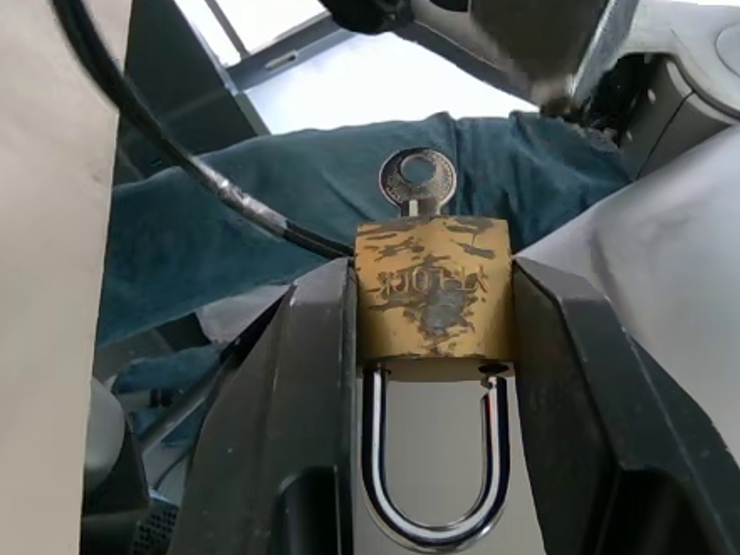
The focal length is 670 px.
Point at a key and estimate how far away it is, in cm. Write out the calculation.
Location: (416, 178)
Endpoints: (380, 181), (457, 181)
Size in pixels = 457 − 380 = 77 px
True size ≈ 1.2 cm
Distance = focal length × true size ÷ size in pixels = 670 × 1.2 ÷ 77 = 10.4 cm
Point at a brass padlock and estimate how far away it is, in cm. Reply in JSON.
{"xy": [430, 294], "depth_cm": 9.5}
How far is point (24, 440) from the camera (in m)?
0.191
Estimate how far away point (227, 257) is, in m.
0.828
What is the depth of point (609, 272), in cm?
22.5
